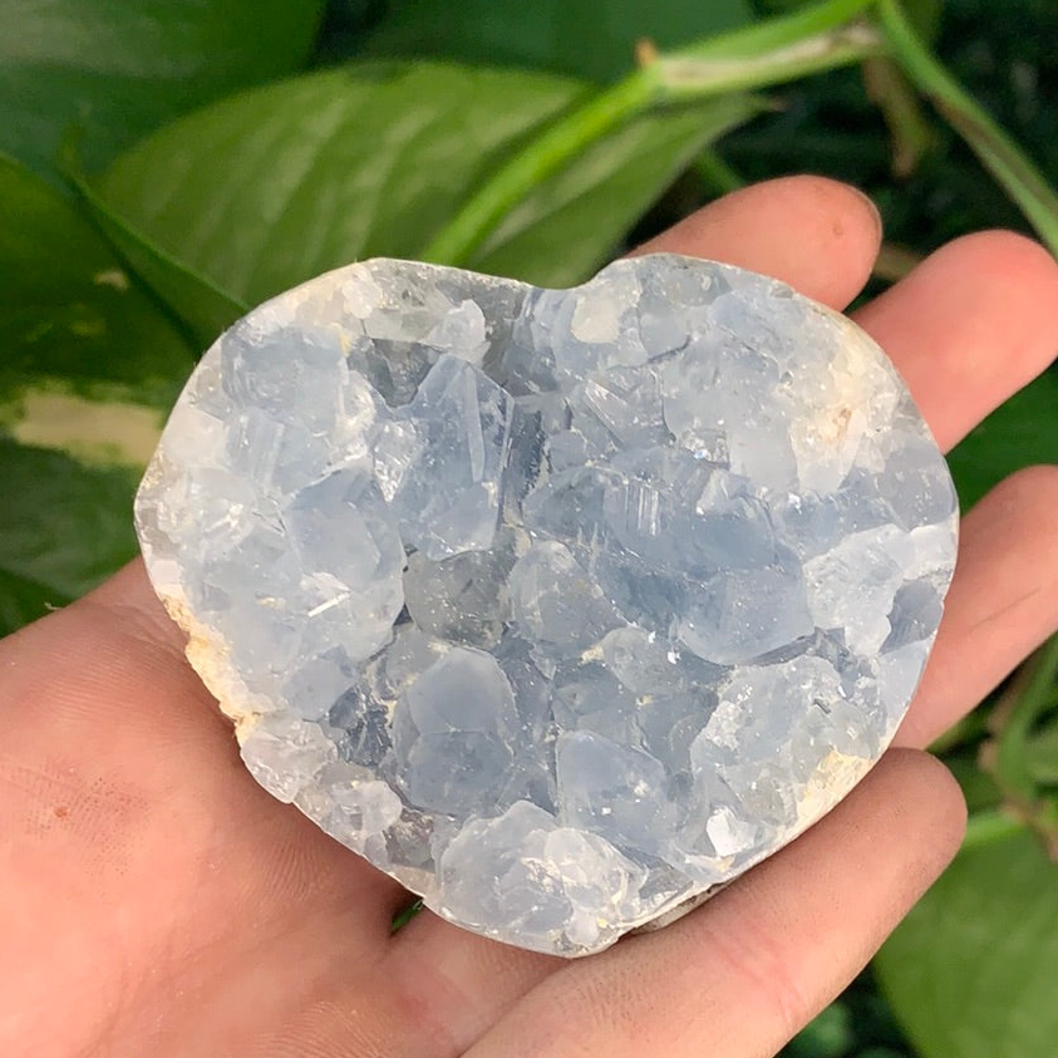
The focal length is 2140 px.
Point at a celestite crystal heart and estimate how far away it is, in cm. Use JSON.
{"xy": [550, 575], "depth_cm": 22.6}
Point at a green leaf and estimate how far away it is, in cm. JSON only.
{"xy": [390, 176], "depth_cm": 25.8}
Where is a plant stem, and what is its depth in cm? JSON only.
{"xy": [1024, 181], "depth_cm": 26.8}
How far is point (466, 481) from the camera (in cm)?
22.3
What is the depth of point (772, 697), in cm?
22.5
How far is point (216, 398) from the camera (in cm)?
22.4
